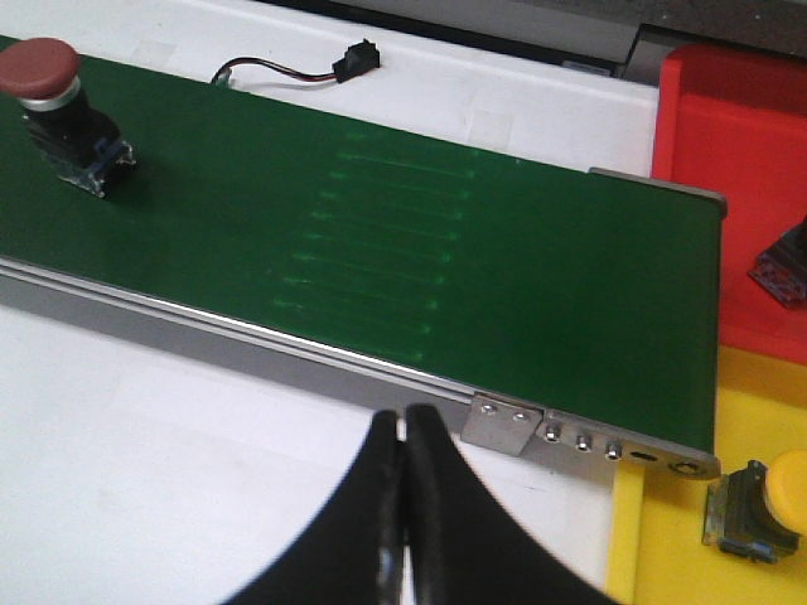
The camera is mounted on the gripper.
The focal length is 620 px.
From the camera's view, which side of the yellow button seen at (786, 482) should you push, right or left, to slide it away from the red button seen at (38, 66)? left
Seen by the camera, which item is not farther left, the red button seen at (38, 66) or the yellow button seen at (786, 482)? the yellow button
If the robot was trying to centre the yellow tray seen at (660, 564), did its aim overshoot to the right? no
